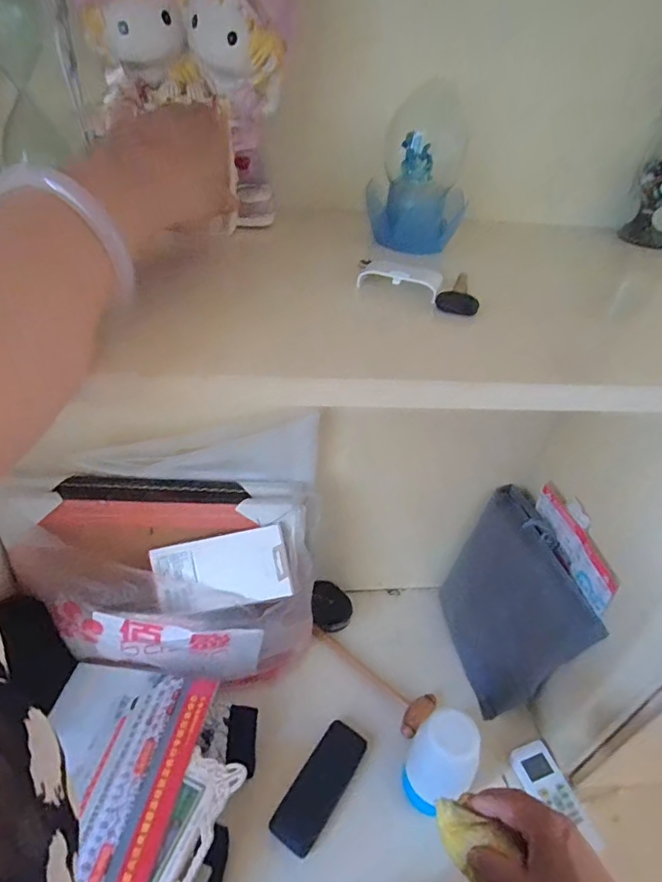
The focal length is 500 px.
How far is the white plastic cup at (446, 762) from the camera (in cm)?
60.3
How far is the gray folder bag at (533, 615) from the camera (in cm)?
74.1
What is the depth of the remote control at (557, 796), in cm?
65.3
